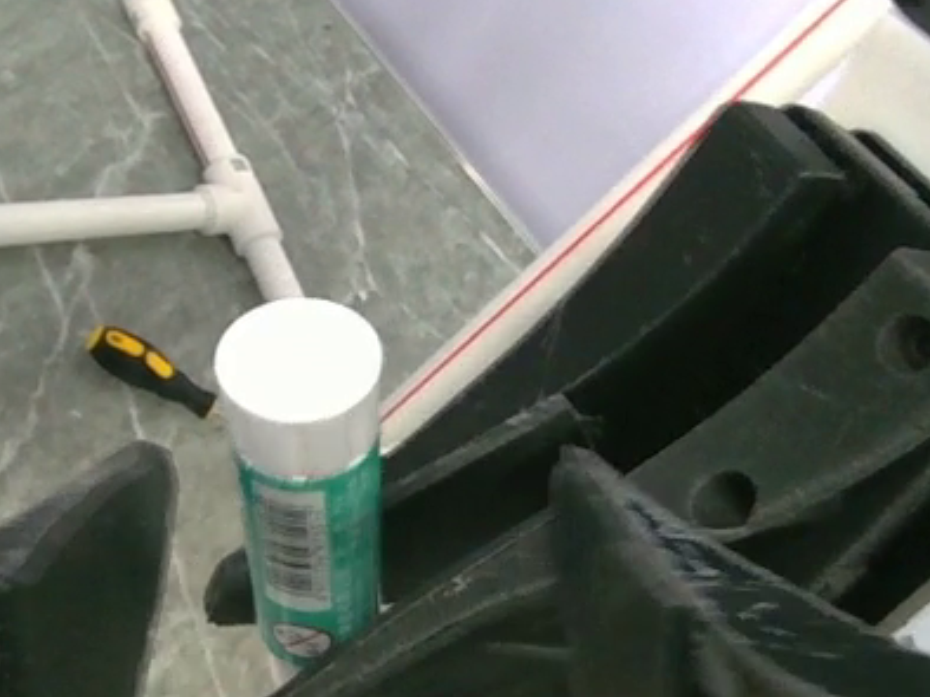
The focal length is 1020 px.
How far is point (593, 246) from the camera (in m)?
0.467
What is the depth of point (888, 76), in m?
0.170
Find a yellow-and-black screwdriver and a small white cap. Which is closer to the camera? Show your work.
Yellow-and-black screwdriver: at (131, 360), depth ≈ 59.6 cm
Small white cap: at (298, 362), depth ≈ 11.8 cm
Comparison: 11.8 < 59.6
Closer: small white cap
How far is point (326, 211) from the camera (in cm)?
77.6
